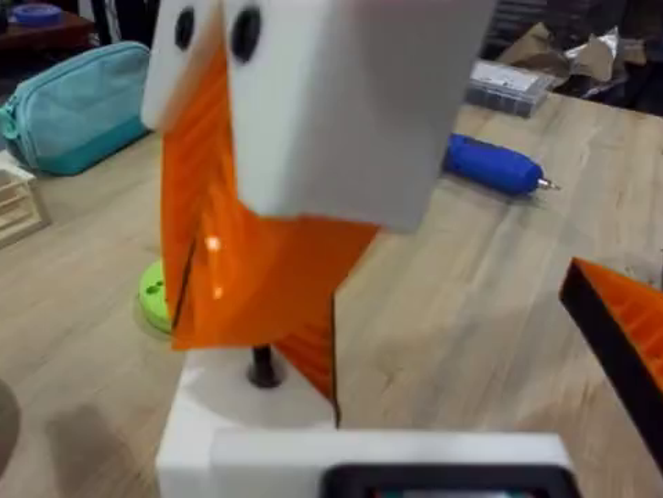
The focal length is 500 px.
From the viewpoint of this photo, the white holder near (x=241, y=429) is 0.113 m away.
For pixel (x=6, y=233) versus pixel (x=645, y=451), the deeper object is pixel (x=6, y=233).
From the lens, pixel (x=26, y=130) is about 0.507 m away.
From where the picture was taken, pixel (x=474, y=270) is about 0.463 m away.
